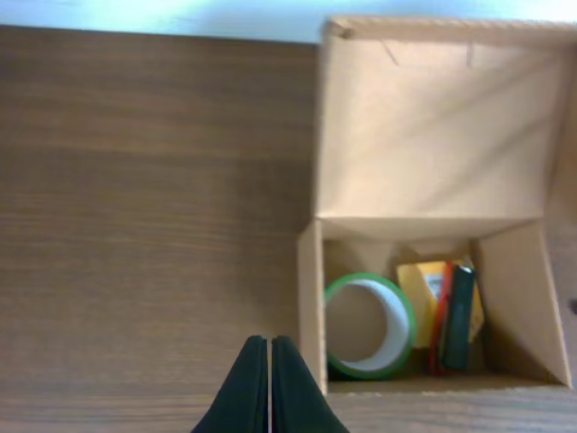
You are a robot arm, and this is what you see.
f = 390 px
nearer of point (555, 102) and point (221, 185): Point (555, 102).
point (109, 135) depth (from camera): 41.8 cm.
point (388, 227)-point (250, 371) closer to camera: Point (250, 371).
depth reading for point (501, 286): 37.2 cm.
depth reading for point (64, 177): 40.2 cm.
point (221, 185) to point (501, 286) dist: 29.3 cm.
